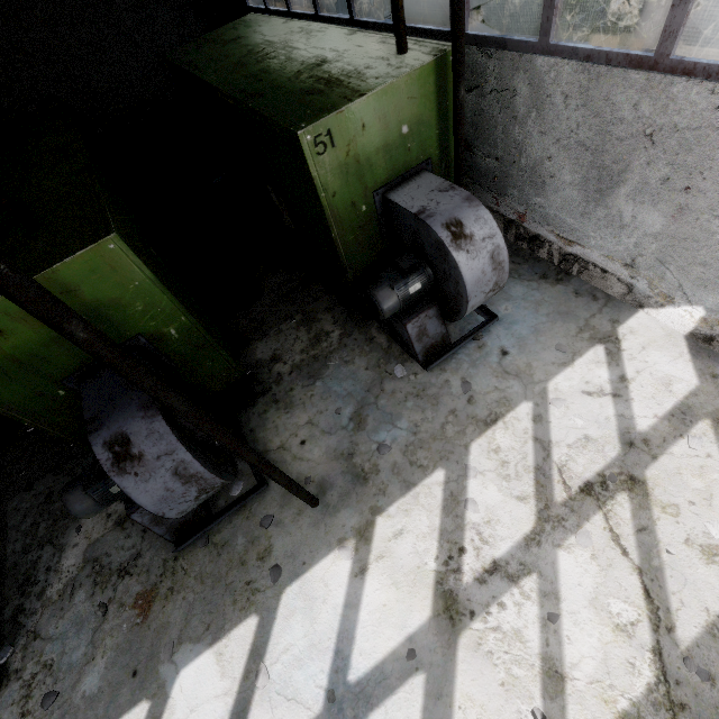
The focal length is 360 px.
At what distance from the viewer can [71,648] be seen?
416 centimetres

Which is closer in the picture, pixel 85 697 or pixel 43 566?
pixel 85 697

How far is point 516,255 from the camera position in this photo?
6.00 m

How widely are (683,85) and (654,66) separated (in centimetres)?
34

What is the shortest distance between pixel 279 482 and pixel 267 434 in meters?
1.71

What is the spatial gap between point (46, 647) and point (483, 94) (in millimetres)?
8934

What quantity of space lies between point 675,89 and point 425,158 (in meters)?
2.40

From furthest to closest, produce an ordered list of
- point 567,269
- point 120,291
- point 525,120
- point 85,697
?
point 567,269 > point 525,120 > point 85,697 > point 120,291

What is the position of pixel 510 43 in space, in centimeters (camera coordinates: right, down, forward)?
(182, -381, 434)

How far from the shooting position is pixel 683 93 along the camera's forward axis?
327cm

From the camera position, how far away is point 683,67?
3.20m

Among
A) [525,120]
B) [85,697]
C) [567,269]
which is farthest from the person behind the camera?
[567,269]

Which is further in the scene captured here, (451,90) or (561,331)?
(561,331)

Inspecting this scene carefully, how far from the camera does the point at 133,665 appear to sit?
3.92m

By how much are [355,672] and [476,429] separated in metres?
2.81

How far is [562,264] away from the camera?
558 cm

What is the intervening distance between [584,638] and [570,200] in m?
4.98

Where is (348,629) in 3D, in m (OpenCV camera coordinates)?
(-0.11, 2.75, 3.66)

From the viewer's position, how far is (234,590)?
4105 mm

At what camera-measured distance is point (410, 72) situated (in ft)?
12.2

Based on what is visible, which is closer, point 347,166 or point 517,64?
point 347,166

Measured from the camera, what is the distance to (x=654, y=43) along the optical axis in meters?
7.85

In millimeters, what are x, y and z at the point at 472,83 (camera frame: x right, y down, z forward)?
(1586, -3875, 5051)
